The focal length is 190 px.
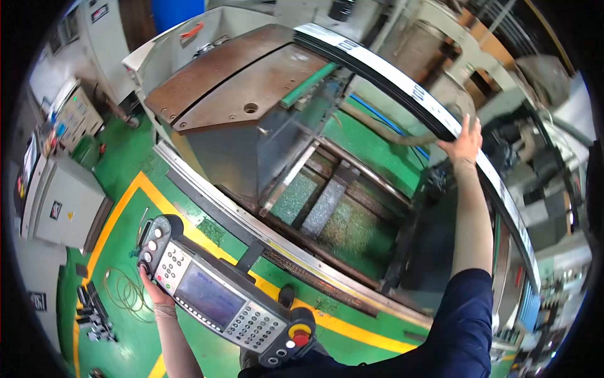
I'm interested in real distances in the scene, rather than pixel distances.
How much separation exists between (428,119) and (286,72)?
40.5cm

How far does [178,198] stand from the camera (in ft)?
4.402

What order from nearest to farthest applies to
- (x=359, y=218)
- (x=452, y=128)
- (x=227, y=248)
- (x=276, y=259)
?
(x=452, y=128) < (x=276, y=259) < (x=227, y=248) < (x=359, y=218)

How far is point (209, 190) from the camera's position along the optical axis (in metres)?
0.931

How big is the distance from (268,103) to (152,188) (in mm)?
1600

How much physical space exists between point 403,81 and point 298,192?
1.257 meters

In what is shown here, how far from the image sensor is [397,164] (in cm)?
194.6

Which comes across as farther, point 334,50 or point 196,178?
point 196,178

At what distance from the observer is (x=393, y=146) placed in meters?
2.103

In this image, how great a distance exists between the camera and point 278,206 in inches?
59.27

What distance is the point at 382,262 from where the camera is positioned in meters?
1.458

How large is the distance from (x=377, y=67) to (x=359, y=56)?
0.058m

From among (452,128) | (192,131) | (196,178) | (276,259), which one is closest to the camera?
(192,131)

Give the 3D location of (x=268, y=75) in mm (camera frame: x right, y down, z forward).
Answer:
(-90, -274, 396)

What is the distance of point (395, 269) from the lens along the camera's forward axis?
1.007 metres

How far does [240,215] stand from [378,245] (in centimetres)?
119.7

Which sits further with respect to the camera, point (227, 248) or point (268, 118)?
point (227, 248)

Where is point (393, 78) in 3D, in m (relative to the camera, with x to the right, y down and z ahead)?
(0.235, -0.306, 0.428)

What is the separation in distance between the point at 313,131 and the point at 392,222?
3.409ft

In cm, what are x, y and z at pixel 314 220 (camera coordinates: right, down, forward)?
(5.5, 20.6, 135.7)

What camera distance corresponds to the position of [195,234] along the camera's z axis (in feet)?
4.168

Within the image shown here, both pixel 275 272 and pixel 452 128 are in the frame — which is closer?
pixel 452 128

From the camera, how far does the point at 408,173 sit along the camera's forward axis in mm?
1891
